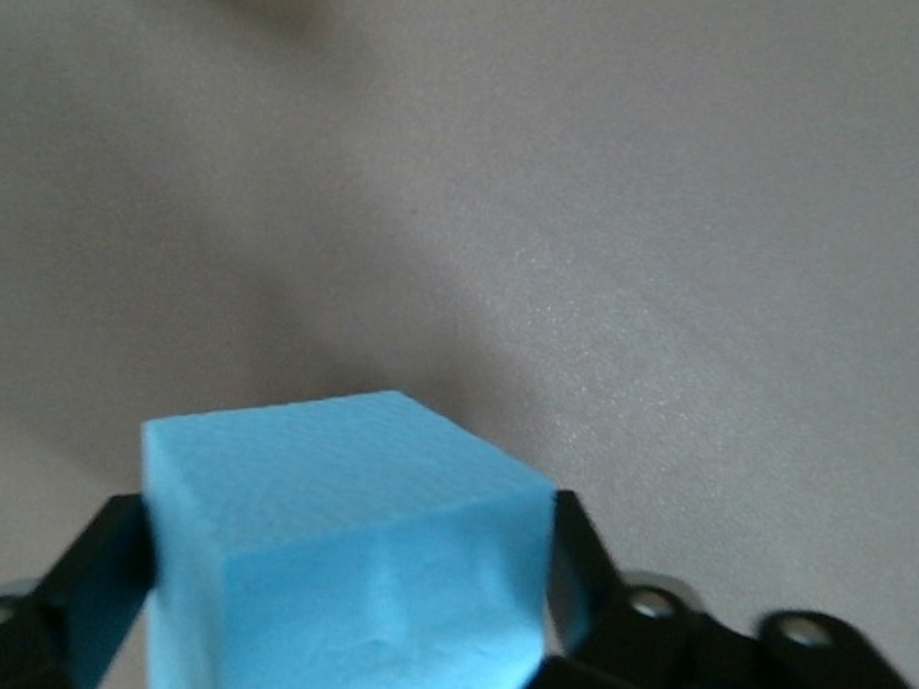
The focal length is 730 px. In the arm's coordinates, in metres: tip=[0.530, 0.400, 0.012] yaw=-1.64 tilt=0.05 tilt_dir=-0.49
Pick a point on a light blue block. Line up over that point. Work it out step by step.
Light blue block: pixel (352, 547)
Going straight down, the gripper lands at: (344, 510)
Offset right in the image ≈ 0.004 m
Offset up in the image ≈ 0.019 m, ignoring height (the point only appears below the landing spot because of the viewpoint)
Image right, in the arm's axes = (cos(yaw), sin(yaw)) = (cos(-1.64), sin(-1.64)) = (-0.069, -0.998)
Image up, in the arm's axes = (-sin(yaw), cos(yaw)) = (0.998, -0.069)
Move = offset right * image right + offset up * image up = 0.004 * (-0.069, -0.998) + 0.019 * (0.998, -0.069) = (0.019, -0.005) m
New position = tip + move = (0.530, 0.400) + (0.019, -0.005) = (0.549, 0.395) m
Distance to move = sqrt(0.019^2 + (-0.005)^2) = 0.01965 m
Already lined up (within 0.02 m)? 0.01965 < 0.02, so yes
